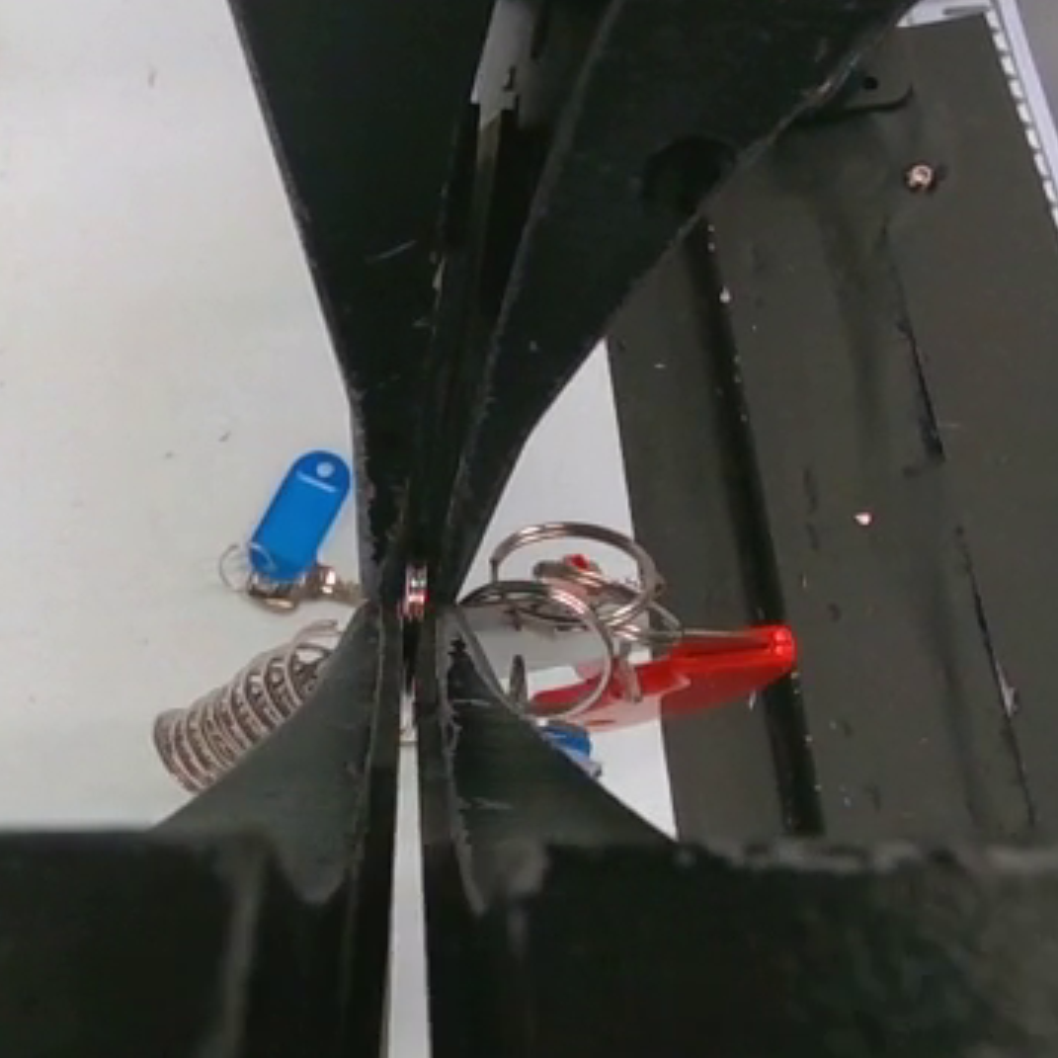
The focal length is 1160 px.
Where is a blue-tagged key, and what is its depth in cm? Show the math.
Pixel: (309, 499)
Opposite edges: (269, 578), (331, 453)
Size in the image = √((331 - 269)² + (578 - 453)²) = 140 px
Physical size ≈ 4.7 cm
Distance = focal length · physical size / size in the image = 1160 · 4.7 / 140 = 38.9 cm
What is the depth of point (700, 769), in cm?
35.3
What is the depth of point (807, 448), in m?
0.381
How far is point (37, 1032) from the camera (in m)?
0.031
